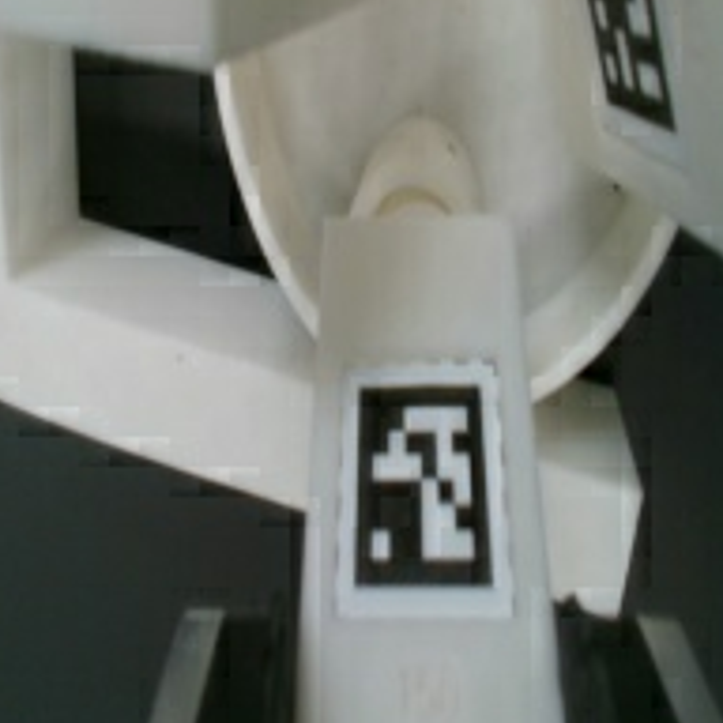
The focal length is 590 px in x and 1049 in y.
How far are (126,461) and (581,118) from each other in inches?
5.73

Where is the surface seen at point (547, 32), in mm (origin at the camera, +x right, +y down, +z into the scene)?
(42, -42, 132)

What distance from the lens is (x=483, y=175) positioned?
143mm

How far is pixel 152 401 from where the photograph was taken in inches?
5.82

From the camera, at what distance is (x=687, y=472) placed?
161 mm

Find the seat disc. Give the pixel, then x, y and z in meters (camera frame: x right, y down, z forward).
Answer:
(318, 96), at (-0.011, -0.037, 0.145)

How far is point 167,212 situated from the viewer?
0.169 metres

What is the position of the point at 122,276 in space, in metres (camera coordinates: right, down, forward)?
(-0.062, -0.012, 0.157)

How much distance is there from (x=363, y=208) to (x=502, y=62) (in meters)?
0.038

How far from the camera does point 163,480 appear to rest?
19.0 cm

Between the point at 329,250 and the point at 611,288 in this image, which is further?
the point at 611,288

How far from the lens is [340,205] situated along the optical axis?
0.150 metres

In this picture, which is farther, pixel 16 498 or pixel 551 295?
pixel 16 498

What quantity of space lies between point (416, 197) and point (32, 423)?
13.5cm

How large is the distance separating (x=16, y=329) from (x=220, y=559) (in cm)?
7.2

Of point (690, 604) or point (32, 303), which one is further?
point (690, 604)

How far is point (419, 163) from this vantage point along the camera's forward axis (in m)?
0.136

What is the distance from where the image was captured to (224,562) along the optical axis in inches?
7.65
